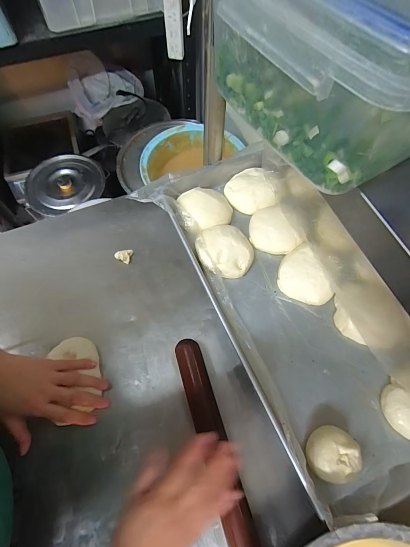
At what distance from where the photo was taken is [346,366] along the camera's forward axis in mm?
467

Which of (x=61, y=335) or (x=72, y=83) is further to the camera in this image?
(x=72, y=83)

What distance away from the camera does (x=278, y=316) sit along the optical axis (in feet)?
1.64

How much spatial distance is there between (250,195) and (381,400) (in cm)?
42.3

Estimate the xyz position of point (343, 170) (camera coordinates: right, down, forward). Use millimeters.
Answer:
(103, -76, 216)

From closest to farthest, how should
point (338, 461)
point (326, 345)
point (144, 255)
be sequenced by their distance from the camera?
point (338, 461)
point (326, 345)
point (144, 255)

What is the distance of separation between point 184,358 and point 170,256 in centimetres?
20.1

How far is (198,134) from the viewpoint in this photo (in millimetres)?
1073

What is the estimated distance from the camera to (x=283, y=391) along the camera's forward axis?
17.25 inches

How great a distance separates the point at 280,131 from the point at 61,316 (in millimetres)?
460

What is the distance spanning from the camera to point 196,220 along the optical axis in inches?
21.53

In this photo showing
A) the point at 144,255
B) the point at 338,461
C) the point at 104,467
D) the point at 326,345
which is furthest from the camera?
the point at 144,255

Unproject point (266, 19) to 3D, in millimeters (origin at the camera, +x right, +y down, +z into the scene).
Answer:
(38, -156, 184)

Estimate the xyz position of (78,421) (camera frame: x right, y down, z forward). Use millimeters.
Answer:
(-181, 212, 403)

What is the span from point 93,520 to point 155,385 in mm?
186

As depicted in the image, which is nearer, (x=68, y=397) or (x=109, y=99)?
(x=68, y=397)

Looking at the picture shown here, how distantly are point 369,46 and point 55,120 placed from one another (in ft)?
6.27

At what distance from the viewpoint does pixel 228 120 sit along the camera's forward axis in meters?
1.15

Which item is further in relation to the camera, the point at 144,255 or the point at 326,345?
the point at 144,255

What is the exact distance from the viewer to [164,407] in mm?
437

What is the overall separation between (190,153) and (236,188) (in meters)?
0.63

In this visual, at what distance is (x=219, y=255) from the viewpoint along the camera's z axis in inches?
20.15

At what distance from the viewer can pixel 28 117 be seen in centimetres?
165.4
